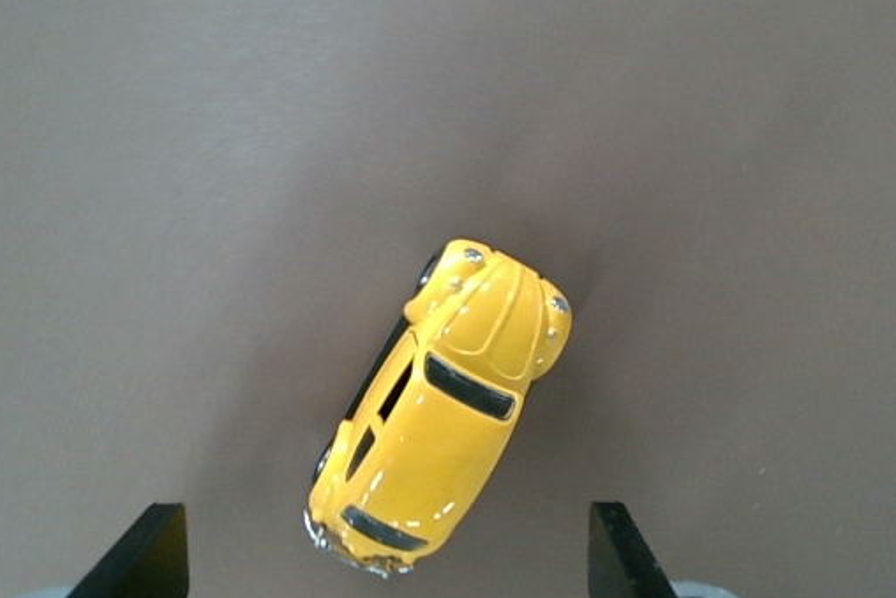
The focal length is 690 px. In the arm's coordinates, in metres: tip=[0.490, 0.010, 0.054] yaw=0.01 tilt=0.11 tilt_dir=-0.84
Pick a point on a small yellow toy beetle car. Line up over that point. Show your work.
Small yellow toy beetle car: pixel (484, 327)
Spot straight below the gripper: (387, 461)
Gap right in the picture ≈ 0.029 m
Gap up in the picture ≈ 0.035 m
Picture right, in the arm's axes = (cos(yaw), sin(yaw)) = (cos(0.01), sin(0.01)) = (1.000, 0.010)
Picture up, in the arm's axes = (-sin(yaw), cos(yaw)) = (-0.010, 1.000)
Move = gap right × picture right + gap up × picture up = 0.029 × (1.000, 0.010) + 0.035 × (-0.010, 1.000) = (0.029, 0.035) m
New position = tip + move = (0.490, 0.010) + (0.029, 0.035) = (0.519, 0.045) m
Distance to move = √(0.029² + 0.035²) = 0.045 m
Lined up already (within 0.02 m)? 0.045 ≥ 0.02, so no
